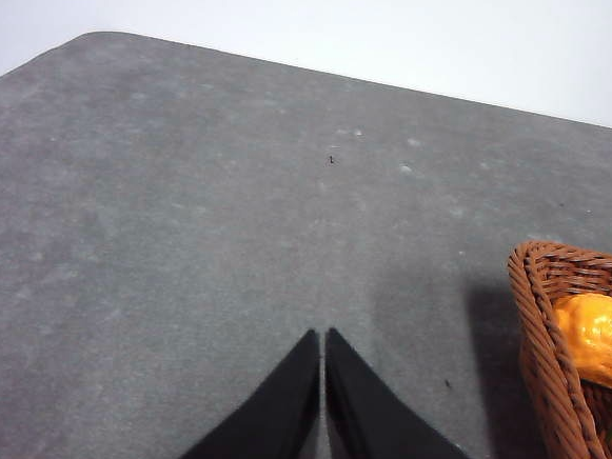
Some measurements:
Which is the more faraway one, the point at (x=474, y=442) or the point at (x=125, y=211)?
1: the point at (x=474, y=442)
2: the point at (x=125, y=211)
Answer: 2
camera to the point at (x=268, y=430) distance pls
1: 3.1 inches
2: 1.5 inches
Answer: 1
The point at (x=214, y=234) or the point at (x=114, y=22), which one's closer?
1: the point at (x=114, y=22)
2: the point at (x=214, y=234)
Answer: 2
